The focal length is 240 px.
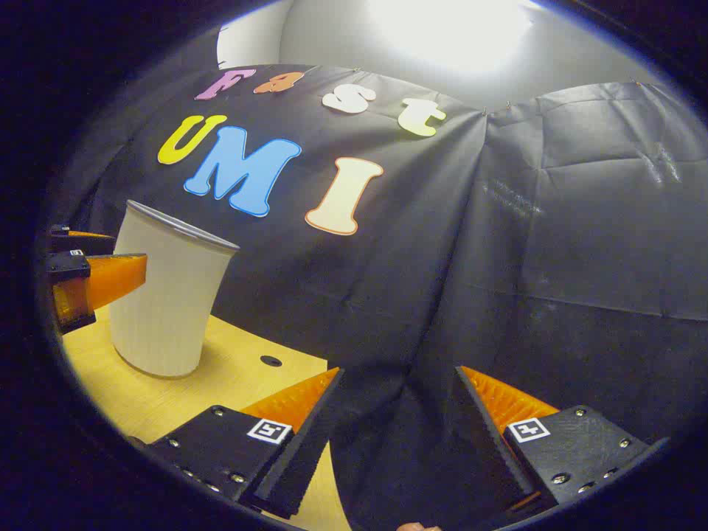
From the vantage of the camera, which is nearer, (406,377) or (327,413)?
(327,413)

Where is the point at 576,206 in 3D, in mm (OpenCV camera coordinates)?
(476, -157, 329)

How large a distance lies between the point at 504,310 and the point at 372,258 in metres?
0.414

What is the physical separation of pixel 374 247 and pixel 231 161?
0.618m

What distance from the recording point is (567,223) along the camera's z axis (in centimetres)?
34.6

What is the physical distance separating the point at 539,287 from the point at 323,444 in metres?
0.497

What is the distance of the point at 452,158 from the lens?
2.393ft

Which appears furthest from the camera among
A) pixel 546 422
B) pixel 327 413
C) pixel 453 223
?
pixel 453 223

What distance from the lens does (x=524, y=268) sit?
425 mm

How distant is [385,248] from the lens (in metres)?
0.708

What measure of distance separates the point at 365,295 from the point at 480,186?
553 mm

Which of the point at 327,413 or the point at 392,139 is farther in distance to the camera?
the point at 392,139

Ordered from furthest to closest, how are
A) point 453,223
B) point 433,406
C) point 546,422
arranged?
point 453,223
point 433,406
point 546,422

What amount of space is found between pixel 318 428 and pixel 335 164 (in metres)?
0.799

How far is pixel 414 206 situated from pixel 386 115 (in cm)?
47.4

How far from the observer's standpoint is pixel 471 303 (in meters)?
0.526

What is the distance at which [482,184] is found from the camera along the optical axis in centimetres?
66.0

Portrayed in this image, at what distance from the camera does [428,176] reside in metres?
0.727

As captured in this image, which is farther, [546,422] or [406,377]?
[406,377]

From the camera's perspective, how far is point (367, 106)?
0.758 meters

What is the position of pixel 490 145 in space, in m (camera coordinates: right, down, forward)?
(0.496, -0.540, 0.686)

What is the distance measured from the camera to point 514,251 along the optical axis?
468 millimetres

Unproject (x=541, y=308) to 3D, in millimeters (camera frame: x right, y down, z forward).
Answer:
(369, 99, 353)
